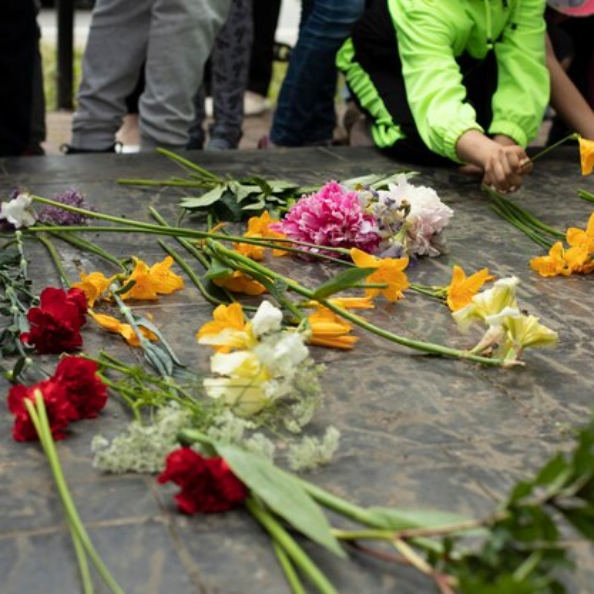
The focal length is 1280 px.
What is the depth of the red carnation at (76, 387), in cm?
174.1
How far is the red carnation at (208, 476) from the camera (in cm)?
150.9
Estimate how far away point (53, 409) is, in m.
1.703
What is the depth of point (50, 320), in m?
2.021
